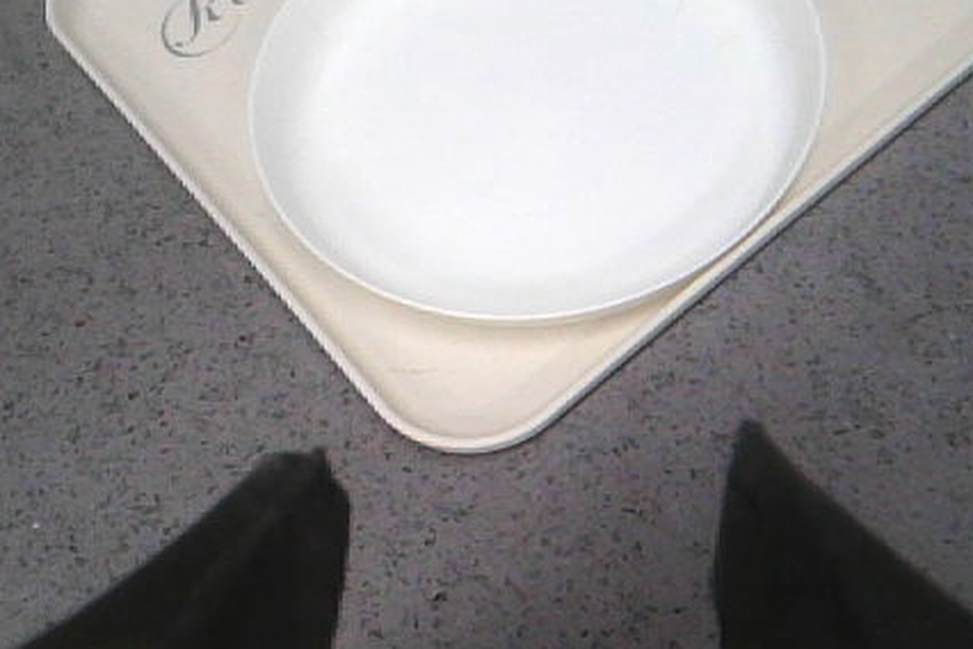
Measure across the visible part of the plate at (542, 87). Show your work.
True size ≈ 18.2 cm
Edge pixels: (250, 95), (823, 95)
Size in pixels = 823 - 250 = 573 px
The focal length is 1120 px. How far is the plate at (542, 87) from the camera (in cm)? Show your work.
Depth = focal length × true size / size in pixels = 1120 × 18.2 / 573 = 35.6 cm
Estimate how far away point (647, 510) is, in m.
0.300
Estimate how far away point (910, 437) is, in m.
0.302
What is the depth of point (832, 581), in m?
0.091
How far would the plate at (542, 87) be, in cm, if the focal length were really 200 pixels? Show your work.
Depth = focal length × true size / size in pixels = 200 × 18.2 / 573 = 6.4 cm
